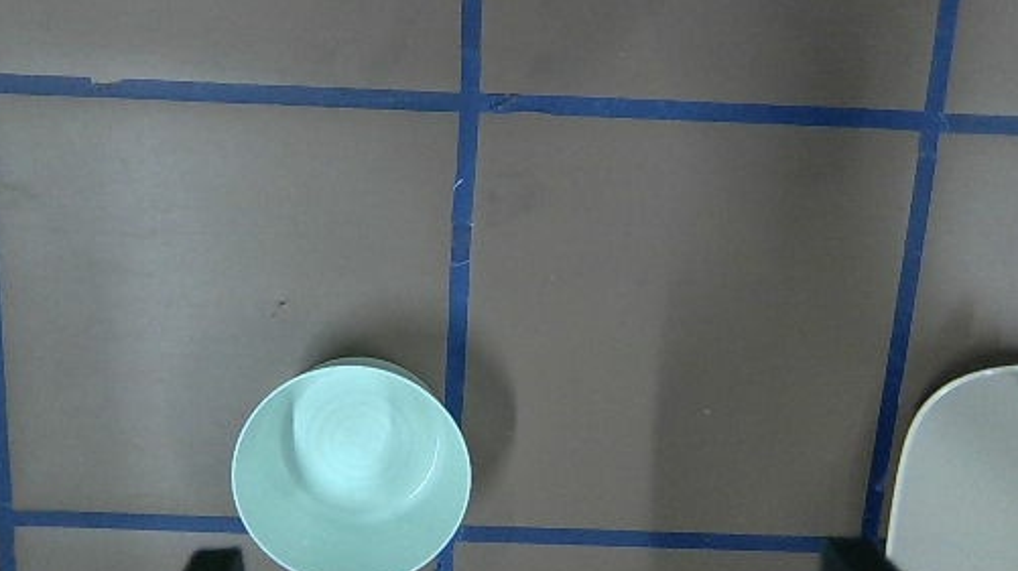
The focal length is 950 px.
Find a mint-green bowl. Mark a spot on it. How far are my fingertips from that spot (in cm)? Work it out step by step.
Where the fingertips would meet: pixel (526, 563), depth ≈ 16.0 cm
Mint-green bowl: pixel (352, 466), depth ≈ 52.1 cm
Ahead = object depth - fingertip depth = 52.1 - 16.0 = 36.1 cm
Right of the fingertips ≈ -7.0 cm
Down from the fingertips ≈ 7.6 cm
Straight-line distance = sqrt(ahead^2 + right^2 + down^2) = sqrt(36.1^2 + (-7.0)^2 + 7.6^2) = 37.5 cm
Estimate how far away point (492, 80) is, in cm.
48.0
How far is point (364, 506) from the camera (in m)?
0.524
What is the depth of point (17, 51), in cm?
47.6
